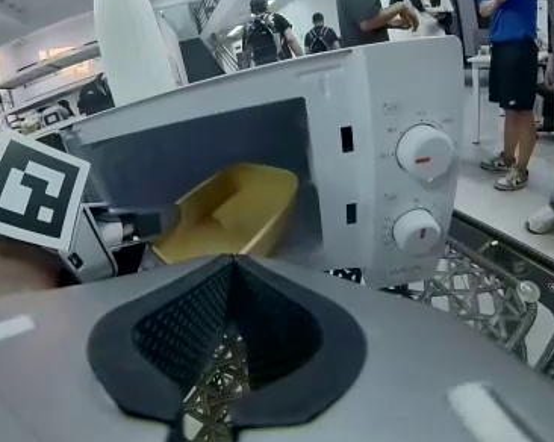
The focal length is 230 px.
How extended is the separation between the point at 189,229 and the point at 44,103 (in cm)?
403.7

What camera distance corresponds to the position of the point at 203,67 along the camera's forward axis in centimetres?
409.7

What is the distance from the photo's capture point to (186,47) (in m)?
3.725

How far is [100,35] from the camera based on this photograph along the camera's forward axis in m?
0.170

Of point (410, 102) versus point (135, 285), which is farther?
point (410, 102)

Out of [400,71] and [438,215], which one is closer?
[400,71]

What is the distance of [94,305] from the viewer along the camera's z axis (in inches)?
2.35

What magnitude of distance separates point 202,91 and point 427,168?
0.192 m

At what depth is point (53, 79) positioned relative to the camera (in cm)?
197.8

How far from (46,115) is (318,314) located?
3.813 m

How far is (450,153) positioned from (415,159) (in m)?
0.027

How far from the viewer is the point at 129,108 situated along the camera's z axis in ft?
0.585

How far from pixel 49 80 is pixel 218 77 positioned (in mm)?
4224

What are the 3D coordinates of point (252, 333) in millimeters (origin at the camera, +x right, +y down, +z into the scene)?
(-10, 52, 106)

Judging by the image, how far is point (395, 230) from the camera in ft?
0.669

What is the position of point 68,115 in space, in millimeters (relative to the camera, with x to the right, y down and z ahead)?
(-2914, -1282, 2156)

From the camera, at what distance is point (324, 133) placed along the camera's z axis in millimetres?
188

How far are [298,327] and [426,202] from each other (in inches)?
6.52

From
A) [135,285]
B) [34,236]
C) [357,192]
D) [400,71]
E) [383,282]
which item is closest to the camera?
[135,285]

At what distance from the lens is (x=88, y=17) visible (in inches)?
67.61

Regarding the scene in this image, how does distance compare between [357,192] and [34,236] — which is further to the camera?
[357,192]

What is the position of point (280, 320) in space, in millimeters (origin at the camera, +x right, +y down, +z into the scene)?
(2, 38, 89)

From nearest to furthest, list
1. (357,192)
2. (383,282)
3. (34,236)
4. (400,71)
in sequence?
1. (34,236)
2. (400,71)
3. (357,192)
4. (383,282)
